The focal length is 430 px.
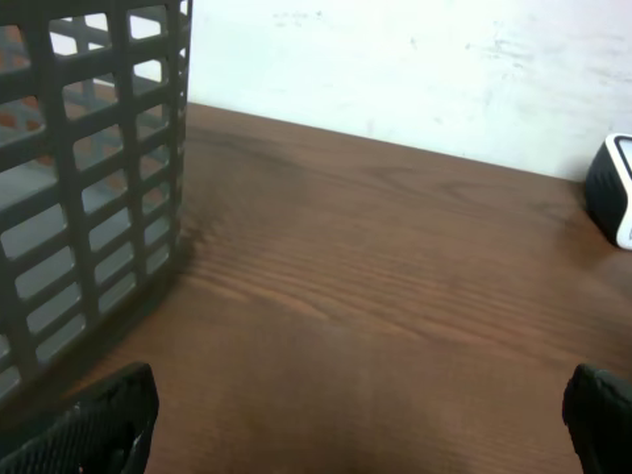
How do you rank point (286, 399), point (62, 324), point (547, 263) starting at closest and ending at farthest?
point (62, 324) → point (286, 399) → point (547, 263)

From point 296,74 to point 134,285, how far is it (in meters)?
0.403

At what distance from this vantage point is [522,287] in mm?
364

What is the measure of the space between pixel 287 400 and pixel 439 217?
0.264 meters

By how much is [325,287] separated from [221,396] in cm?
11.8

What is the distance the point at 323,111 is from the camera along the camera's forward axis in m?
0.590

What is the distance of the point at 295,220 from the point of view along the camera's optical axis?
413 mm

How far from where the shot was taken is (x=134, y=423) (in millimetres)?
91

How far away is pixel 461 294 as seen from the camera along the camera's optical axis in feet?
1.151

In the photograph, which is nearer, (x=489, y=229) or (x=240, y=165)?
(x=489, y=229)

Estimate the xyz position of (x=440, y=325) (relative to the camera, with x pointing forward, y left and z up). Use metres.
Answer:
(0.320, -0.095, -0.068)

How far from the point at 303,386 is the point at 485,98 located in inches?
17.16

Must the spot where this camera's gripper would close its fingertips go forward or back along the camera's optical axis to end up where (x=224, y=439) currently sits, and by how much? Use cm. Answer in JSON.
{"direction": "forward", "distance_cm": 14.4}

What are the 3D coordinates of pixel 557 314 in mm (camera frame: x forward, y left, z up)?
(341, -204, -65)

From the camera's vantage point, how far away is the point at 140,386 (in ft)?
0.305

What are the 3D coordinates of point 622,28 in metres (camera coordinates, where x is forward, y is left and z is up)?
(0.448, -0.346, 0.237)

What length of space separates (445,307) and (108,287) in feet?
0.779

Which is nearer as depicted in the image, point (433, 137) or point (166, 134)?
point (166, 134)

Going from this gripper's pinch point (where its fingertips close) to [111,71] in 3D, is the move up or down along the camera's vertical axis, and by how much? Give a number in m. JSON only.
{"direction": "up", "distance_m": 0.102}

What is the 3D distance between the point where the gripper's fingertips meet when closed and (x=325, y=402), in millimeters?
180

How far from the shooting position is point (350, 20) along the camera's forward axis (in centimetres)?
51.7

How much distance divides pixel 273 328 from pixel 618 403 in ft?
0.820

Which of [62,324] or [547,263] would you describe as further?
[547,263]

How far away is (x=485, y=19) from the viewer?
47.9 cm

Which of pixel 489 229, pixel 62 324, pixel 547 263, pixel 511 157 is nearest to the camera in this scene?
pixel 62 324

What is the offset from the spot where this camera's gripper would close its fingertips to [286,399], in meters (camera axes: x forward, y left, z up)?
(0.166, 0.026, -0.064)

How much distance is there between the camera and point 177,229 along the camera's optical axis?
28.3 cm
